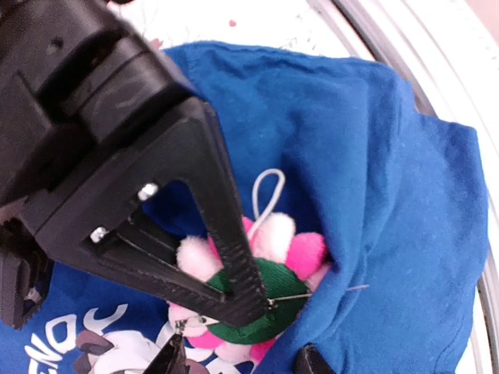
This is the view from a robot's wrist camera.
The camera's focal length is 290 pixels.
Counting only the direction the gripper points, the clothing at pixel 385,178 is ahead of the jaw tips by 2.8 inches.
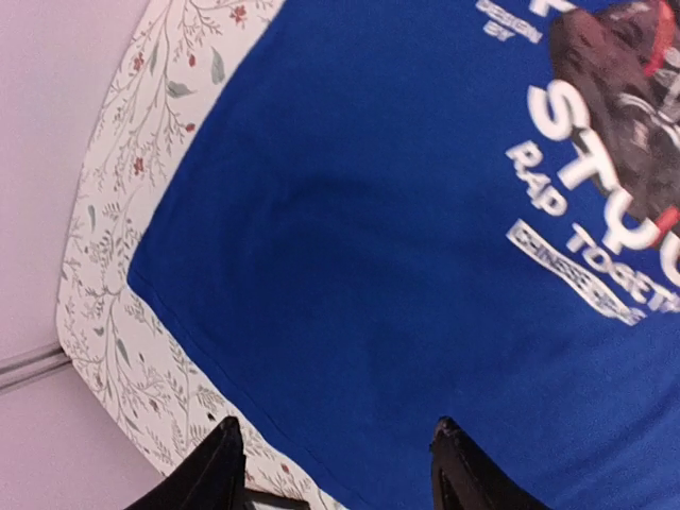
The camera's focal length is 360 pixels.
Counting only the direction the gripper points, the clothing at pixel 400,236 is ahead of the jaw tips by 4.4 inches.
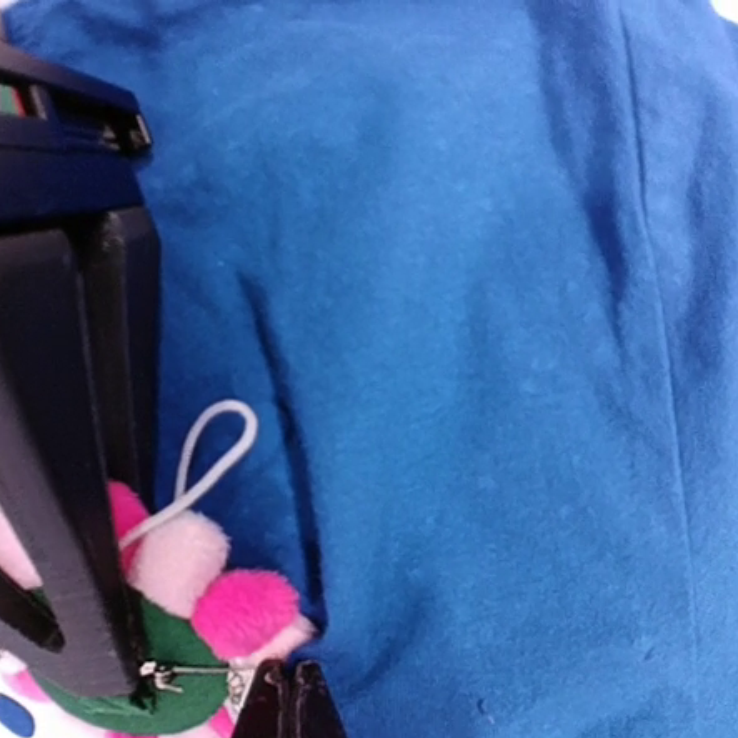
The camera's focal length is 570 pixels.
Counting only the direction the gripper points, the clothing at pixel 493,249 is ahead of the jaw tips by 1.4 inches.
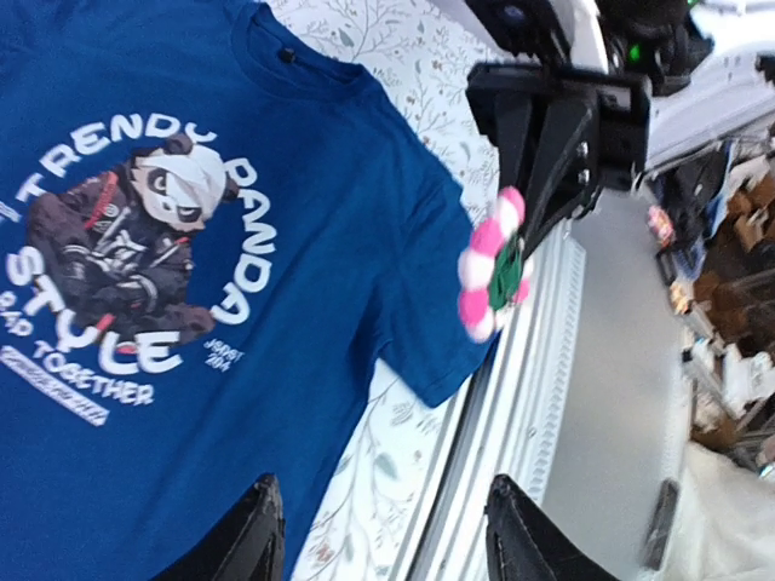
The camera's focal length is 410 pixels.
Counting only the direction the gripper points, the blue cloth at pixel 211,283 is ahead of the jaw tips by 8.2 inches.
